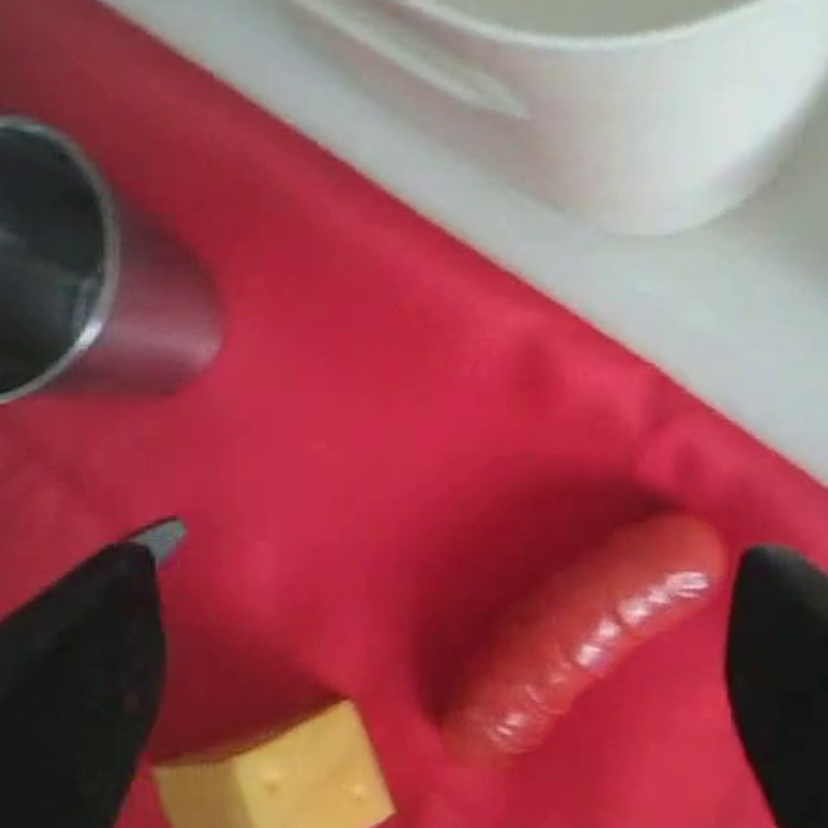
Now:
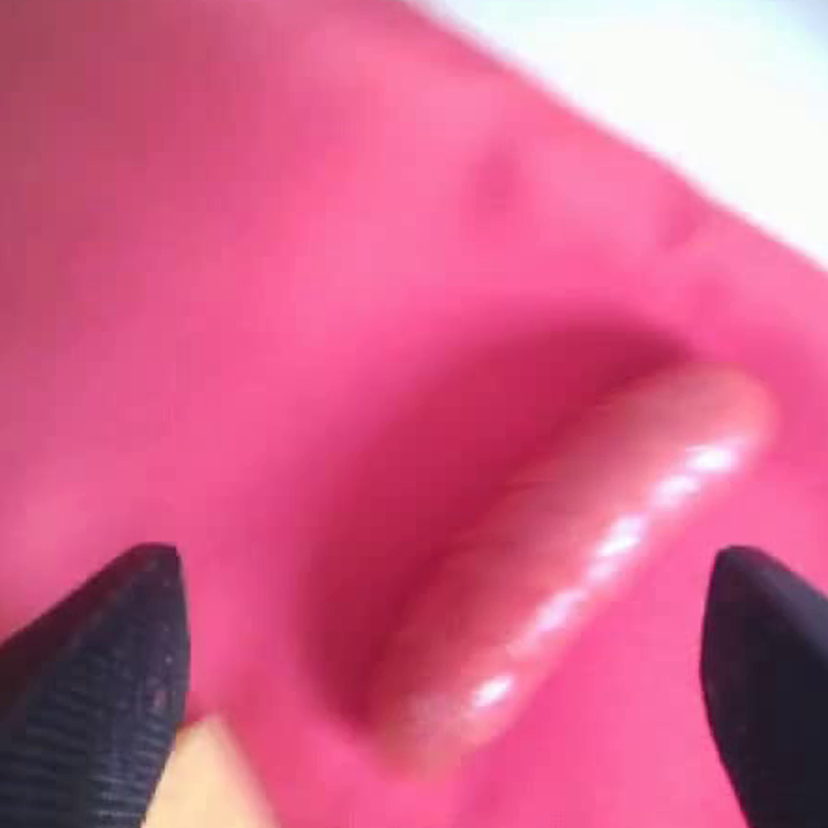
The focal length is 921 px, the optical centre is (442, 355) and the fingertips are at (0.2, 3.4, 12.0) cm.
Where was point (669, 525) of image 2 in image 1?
[642, 626]
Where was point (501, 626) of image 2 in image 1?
[524, 676]
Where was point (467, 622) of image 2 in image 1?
[506, 668]
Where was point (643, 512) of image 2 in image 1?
[621, 613]
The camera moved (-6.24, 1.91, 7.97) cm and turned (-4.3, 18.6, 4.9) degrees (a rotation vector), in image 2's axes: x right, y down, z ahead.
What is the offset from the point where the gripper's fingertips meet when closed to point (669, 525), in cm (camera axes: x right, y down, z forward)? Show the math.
In image 1: (642, 626)
Lens distortion: small
With the camera's turn undone = (642, 626) rotated by (4.3, -18.6, -4.9) degrees = (358, 543)
Disparity in x = 358 - 669 = -311 px
Pixels from centre = 358 - 442 = -84 px
Depth = (focal length * move right - pixels from centre * move ahead) / disparity = (921 * (-6.24) - (-84) * 7.97) / (-311) = (-5747.04 - (-669.48)) / (-311) = -5077.56 / (-311) = 16.3 cm
Right of the camera = (x - centre x) * depth / focal length = (669 - 442) * 16.3 / 921 = 4.0 cm
Down from the camera = (y - centre y) * depth / focal length = (525 - 355) * 16.3 / 921 = 3.0 cm
Offset = (right, down, depth) - fingertips = (4.0, 3.0, 16.3) - (0.2, 3.4, 12.0) = (3.8, -0.4, 4.3) cm
Between the fingers? no
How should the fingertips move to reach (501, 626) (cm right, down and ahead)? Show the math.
In image 1: (524, 676)
Lens distortion: small
With the camera's turn undone = (524, 676) rotated by (4.3, -18.6, -4.9) degrees = (247, 610)
Disparity in x = 247 - 501 = -254 px
Pixels from centre = 247 - 442 = -195 px
Depth = (focal length * move right - pixels from centre * move ahead) / disparity = (921 * (-6.24) - (-195) * 7.97) / (-254) = (-5747.04 - (-1554.15)) / (-254) = -4192.89 / (-254) = 16.5 cm
Right of the camera = (x - centre x) * depth / focal length = (501 - 442) * 16.5 / 921 = 1.1 cm
Down from the camera = (y - centre y) * depth / focal length = (626 - 355) * 16.5 / 921 = 4.9 cm
Offset = (right, down, depth) - fingertips = (1.1, 4.9, 16.5) - (0.2, 3.4, 12.0) = (0.9, 1.5, 4.5) cm
Between the fingers? no
